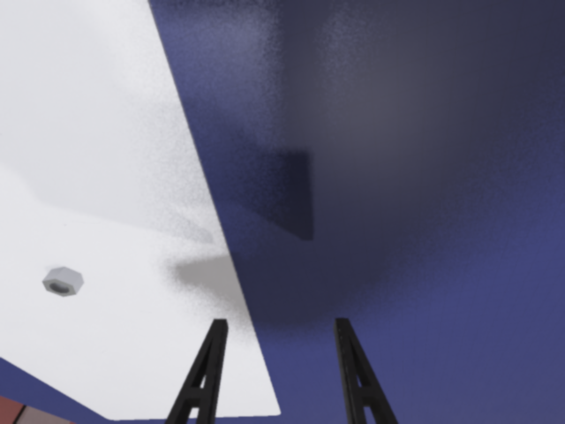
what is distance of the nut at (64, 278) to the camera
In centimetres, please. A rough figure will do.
16 cm.
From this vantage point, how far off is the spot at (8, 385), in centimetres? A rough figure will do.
28 cm.
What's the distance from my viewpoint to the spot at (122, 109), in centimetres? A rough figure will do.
10 cm.
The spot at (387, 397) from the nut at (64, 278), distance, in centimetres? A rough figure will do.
33 cm.
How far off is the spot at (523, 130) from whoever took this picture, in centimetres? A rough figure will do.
11 cm.
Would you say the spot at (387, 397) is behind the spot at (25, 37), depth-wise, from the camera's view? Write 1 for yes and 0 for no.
1
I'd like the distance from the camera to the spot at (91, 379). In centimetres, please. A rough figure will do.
27 cm.
